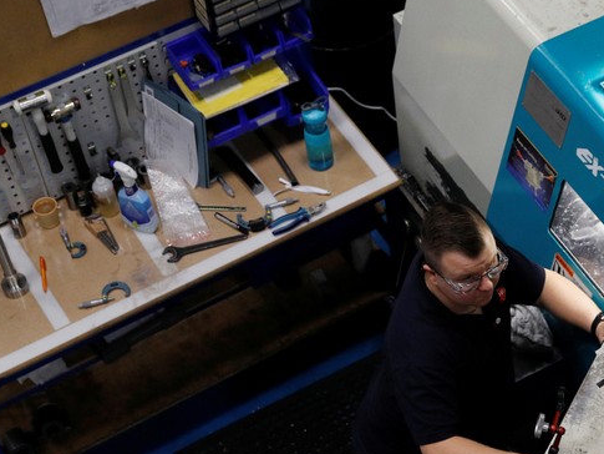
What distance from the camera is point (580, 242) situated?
2990 millimetres

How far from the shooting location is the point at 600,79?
283 centimetres

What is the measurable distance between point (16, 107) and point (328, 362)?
131 centimetres

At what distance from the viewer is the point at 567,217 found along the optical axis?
3.01m

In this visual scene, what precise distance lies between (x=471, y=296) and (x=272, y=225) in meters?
1.04

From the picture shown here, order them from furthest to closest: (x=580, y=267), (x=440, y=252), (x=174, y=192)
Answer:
1. (x=174, y=192)
2. (x=580, y=267)
3. (x=440, y=252)

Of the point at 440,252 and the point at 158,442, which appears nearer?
the point at 440,252

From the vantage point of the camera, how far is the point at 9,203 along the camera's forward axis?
140 inches

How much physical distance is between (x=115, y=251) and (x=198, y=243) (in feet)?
0.78

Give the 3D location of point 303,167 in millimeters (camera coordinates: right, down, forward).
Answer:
(4, -173, 3650)

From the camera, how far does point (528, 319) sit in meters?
3.27

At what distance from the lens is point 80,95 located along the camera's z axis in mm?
3444

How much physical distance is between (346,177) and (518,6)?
0.82 meters

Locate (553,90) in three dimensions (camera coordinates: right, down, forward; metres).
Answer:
(0.58, -0.31, 2.87)

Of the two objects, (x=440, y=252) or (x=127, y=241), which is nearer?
(x=440, y=252)

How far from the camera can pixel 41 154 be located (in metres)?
3.51

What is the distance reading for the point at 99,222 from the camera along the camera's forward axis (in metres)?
3.56

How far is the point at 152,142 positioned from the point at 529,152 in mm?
1155

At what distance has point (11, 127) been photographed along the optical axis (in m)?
3.40

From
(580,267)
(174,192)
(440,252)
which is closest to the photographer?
(440,252)

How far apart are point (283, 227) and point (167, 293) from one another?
14.7 inches

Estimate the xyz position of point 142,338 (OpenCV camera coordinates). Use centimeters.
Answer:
(-46, 32, 363)

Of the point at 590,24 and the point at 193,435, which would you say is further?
the point at 193,435
